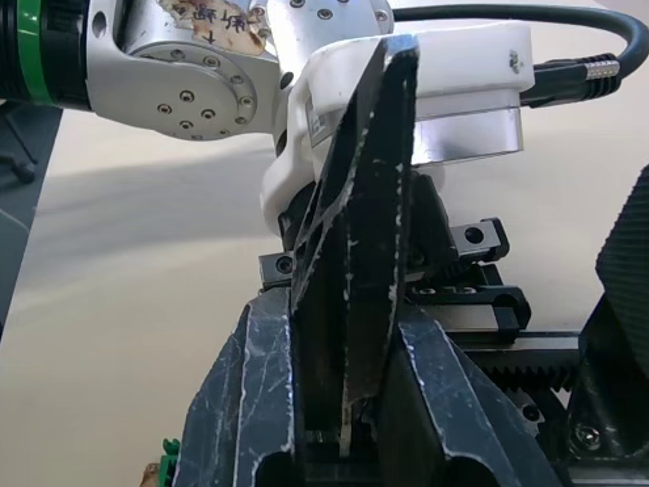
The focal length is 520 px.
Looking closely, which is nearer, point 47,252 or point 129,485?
point 129,485

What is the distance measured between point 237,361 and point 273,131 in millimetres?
150

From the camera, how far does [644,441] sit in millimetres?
91

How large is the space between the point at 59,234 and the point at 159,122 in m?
0.085

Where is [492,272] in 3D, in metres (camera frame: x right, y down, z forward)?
(0.044, 0.008, 0.136)

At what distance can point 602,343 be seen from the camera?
9.8cm

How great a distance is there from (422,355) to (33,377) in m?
0.169

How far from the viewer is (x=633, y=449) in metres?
0.094

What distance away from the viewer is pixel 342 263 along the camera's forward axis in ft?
0.227

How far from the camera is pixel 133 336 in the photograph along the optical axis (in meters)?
0.195

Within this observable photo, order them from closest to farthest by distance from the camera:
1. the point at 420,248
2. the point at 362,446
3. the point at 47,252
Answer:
1. the point at 362,446
2. the point at 420,248
3. the point at 47,252

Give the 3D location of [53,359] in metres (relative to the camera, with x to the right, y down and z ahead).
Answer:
(-0.104, 0.044, 0.189)

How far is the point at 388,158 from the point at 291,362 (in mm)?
29

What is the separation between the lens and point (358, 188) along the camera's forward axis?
0.217 feet

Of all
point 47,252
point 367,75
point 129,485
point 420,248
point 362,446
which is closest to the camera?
point 367,75

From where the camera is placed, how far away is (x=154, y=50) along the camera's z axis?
0.567ft

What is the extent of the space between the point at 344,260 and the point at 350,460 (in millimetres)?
42

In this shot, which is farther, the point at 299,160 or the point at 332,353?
the point at 299,160

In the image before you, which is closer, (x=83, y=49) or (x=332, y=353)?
(x=332, y=353)

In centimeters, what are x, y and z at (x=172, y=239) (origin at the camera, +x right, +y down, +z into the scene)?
(-6.9, -0.2, 23.0)

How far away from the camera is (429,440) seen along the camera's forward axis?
0.201 ft

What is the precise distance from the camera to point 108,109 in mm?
190

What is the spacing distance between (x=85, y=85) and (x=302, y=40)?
0.263 feet
